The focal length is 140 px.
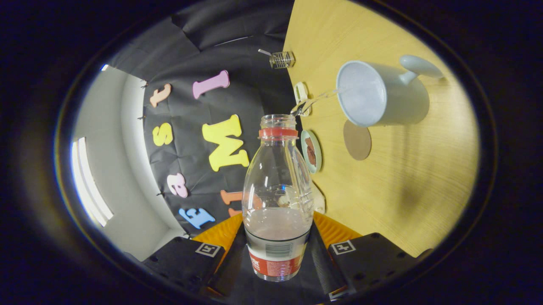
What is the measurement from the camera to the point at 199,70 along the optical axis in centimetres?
71.6

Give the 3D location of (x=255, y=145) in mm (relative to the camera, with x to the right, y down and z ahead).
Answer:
(-119, -82, 813)

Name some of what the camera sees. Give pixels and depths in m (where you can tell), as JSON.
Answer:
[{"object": "mug", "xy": [382, 95], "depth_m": 0.065}, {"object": "small dish", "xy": [312, 151], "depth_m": 0.555}, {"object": "black cloth wall", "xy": [250, 63], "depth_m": 0.695}, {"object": "little wire rack", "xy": [282, 59]}, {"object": "bottle", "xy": [278, 199], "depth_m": 0.093}, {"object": "round coaster", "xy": [357, 140], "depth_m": 0.278}]

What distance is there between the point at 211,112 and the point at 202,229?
1.209 m

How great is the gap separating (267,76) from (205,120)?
517mm

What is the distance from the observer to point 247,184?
10.2 cm

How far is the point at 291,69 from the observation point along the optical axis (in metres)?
0.597

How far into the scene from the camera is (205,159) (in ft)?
2.879

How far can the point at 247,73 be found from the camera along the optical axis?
71.5cm

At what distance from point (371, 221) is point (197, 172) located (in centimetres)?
104.5

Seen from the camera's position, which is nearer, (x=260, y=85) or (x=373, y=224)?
(x=373, y=224)

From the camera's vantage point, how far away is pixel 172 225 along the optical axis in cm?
114.9

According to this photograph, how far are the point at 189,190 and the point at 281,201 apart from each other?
45.27 inches

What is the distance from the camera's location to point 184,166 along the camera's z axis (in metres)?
0.909

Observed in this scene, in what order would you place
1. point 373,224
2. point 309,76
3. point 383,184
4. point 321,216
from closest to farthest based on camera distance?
point 321,216 → point 383,184 → point 373,224 → point 309,76

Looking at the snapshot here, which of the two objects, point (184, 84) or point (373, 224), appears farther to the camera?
point (184, 84)

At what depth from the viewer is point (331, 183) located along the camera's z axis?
19.46 inches

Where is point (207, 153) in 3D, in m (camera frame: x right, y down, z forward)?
(-0.465, -0.031, 0.865)
